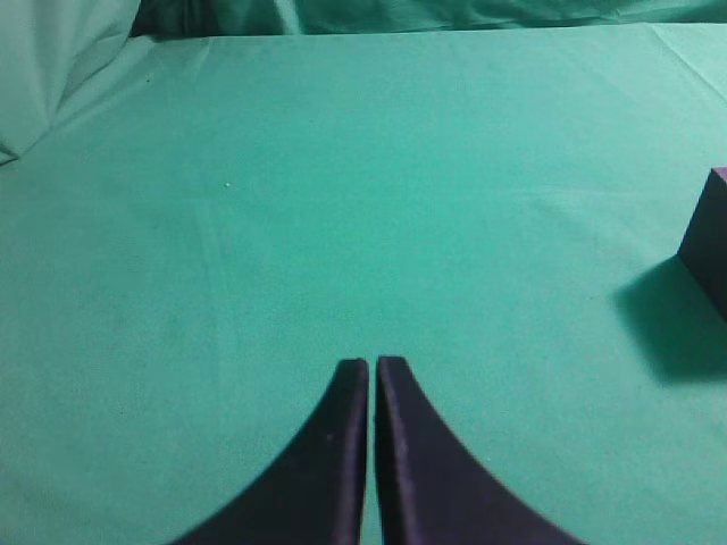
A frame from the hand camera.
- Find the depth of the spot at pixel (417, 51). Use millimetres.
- 597 mm
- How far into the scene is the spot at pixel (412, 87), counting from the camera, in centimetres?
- 53.6 cm
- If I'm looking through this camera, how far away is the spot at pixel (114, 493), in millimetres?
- 246 mm
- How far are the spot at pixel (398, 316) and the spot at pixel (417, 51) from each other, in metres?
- 0.380 m
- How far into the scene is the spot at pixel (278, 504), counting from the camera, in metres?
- 0.067 m
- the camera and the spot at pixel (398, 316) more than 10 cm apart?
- yes
